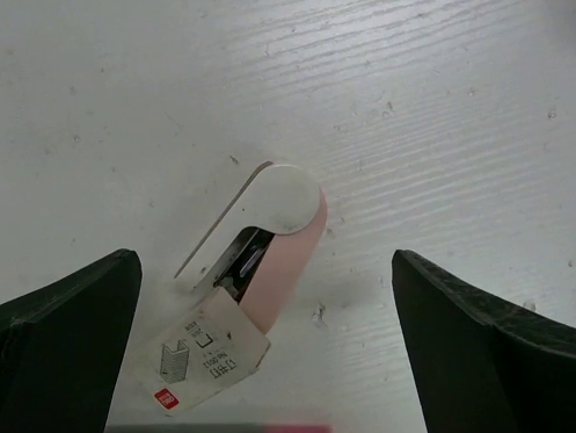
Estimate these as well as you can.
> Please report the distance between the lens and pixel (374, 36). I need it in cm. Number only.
18.4
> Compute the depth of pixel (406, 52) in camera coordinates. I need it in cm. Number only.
18.5
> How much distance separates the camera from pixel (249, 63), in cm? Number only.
18.4
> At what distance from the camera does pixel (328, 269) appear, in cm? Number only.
19.1
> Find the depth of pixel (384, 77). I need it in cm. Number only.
18.5
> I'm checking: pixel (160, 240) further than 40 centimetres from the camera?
No
